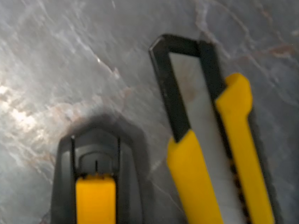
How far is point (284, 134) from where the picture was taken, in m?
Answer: It's 0.104m away.
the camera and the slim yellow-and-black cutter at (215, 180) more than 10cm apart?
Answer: nope
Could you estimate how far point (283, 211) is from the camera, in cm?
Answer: Looks like 11.0cm.
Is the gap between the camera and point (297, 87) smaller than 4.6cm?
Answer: nope
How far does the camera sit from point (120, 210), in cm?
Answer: 8.0cm or so.
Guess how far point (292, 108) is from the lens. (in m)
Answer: I'd say 0.103m.
